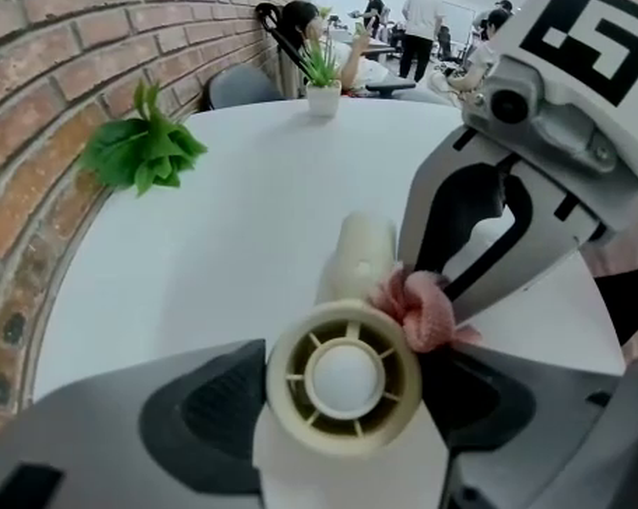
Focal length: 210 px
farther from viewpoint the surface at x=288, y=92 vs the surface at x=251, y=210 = The surface at x=288, y=92
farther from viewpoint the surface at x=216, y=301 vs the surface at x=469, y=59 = The surface at x=469, y=59
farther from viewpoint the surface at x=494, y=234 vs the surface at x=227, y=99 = The surface at x=227, y=99
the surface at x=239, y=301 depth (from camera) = 5.8 in
